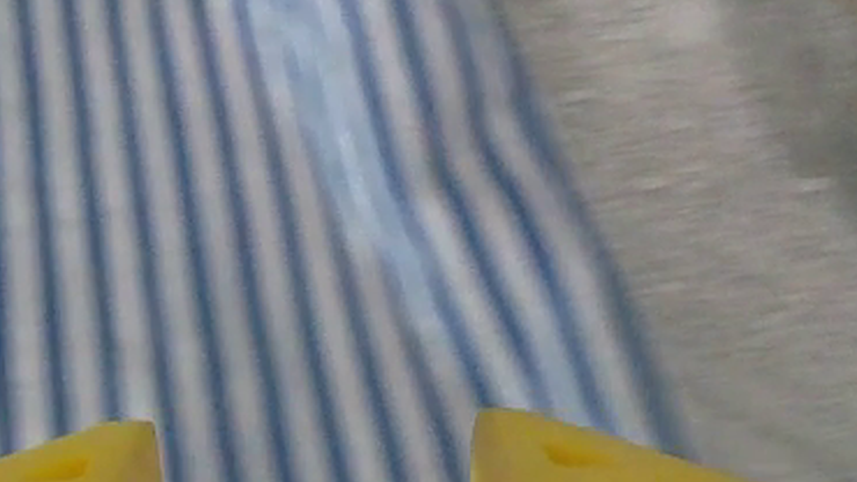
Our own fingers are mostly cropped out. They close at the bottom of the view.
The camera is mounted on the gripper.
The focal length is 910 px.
the striped fabric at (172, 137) lateral offset from jaws (m; count left as positive):
0.031
